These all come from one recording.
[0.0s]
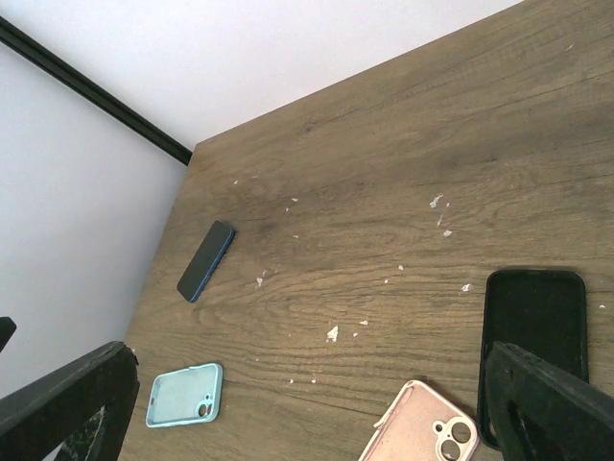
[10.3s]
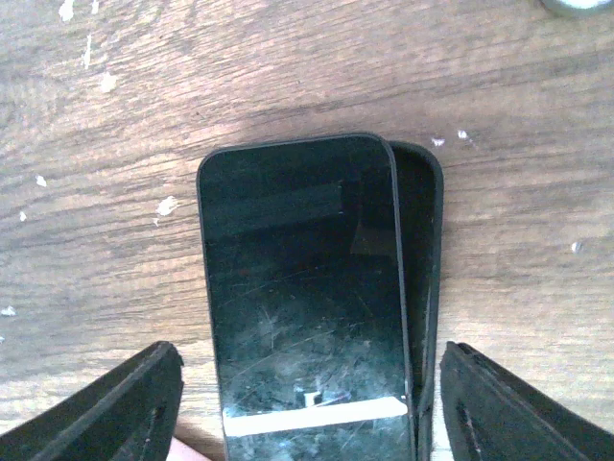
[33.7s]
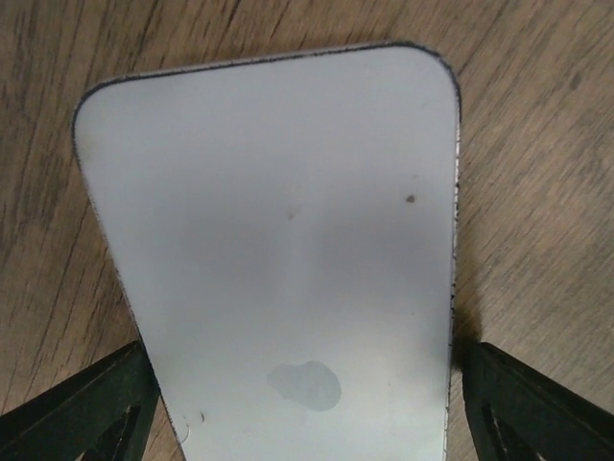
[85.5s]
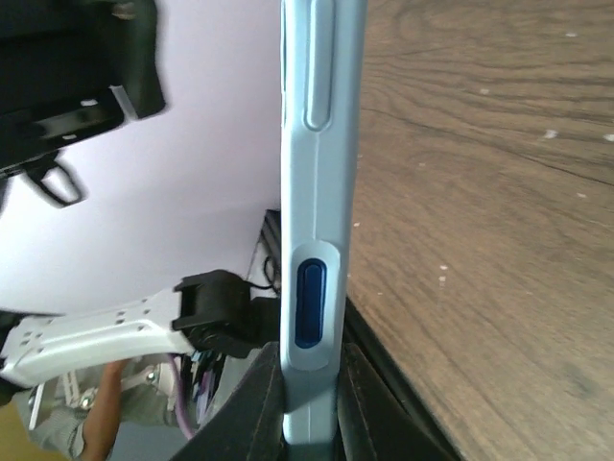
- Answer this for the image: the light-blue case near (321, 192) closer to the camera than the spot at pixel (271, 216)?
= yep
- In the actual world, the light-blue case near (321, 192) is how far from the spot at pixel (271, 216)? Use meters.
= 0.636
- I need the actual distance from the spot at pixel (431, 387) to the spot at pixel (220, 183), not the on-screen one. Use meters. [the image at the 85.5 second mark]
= 0.525
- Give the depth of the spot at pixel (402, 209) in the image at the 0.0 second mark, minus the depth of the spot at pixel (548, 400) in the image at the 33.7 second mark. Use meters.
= 0.399
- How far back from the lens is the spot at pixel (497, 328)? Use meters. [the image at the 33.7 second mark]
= 0.092
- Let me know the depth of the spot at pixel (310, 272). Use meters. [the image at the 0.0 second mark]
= 0.511
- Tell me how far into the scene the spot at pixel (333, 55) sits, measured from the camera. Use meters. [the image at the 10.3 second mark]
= 0.144
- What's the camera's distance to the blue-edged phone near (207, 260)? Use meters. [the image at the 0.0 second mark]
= 0.657
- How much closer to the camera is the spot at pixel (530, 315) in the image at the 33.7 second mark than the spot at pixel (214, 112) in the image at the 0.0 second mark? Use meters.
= 0.724
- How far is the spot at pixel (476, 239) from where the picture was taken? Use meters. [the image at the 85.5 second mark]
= 0.250
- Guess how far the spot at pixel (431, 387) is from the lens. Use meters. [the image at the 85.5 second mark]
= 0.266
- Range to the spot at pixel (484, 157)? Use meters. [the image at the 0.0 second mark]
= 0.424
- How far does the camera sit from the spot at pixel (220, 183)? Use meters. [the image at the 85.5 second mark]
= 0.686
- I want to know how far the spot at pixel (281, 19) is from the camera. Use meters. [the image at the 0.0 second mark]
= 0.579
